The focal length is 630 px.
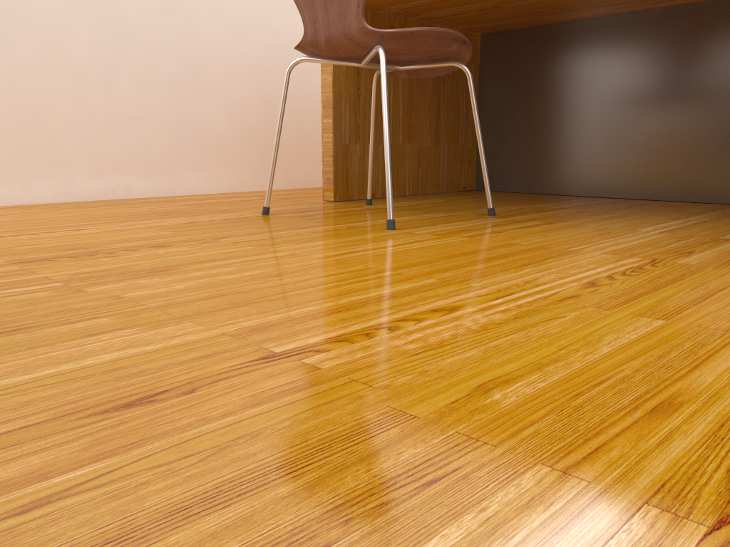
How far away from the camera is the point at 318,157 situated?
256 cm

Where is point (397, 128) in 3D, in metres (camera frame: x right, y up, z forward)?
(0.10, 0.46, 2.02)

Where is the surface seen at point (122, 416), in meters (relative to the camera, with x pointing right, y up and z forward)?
(-0.15, -0.09, 0.38)

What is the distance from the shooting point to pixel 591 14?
1935mm

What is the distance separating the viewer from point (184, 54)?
6.85 ft

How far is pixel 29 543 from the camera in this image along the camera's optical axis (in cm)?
26

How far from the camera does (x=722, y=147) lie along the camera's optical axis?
1.78 metres

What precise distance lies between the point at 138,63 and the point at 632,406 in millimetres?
1958

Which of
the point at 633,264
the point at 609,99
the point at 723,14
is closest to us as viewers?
the point at 633,264

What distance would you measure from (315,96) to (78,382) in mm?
2212

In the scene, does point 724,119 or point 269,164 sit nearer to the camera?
point 724,119

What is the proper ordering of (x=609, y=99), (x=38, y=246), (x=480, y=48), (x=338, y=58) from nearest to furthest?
(x=38, y=246) → (x=338, y=58) → (x=609, y=99) → (x=480, y=48)

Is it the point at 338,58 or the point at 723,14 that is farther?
the point at 723,14

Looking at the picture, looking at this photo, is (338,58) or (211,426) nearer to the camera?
(211,426)

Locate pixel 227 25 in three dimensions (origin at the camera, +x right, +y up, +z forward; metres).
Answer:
(-0.48, 0.86, 2.18)

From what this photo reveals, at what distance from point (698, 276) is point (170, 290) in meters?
0.64

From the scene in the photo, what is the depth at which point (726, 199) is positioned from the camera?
1787 millimetres

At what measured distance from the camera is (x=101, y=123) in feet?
6.32

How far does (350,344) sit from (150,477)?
0.23 metres

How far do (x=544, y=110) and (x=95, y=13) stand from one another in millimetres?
1445

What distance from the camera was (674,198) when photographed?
6.18ft

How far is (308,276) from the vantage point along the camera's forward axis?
795mm

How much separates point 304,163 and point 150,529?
2317 millimetres
